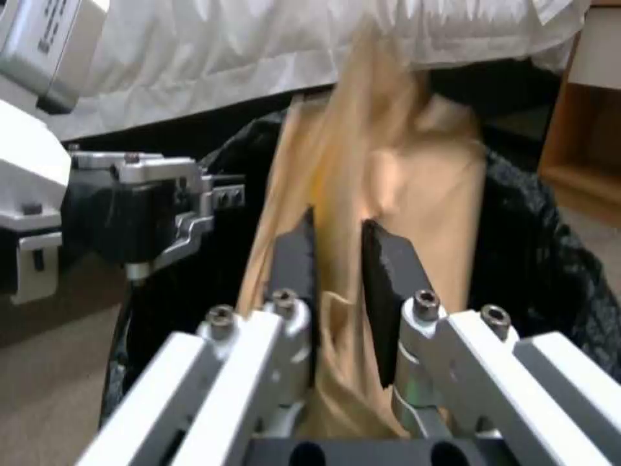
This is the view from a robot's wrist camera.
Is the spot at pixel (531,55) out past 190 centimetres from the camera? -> No
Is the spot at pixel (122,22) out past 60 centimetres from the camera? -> No
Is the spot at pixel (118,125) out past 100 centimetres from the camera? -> No
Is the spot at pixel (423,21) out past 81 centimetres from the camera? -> No
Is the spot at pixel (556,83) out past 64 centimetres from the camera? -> Yes
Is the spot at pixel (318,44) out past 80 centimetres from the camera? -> No
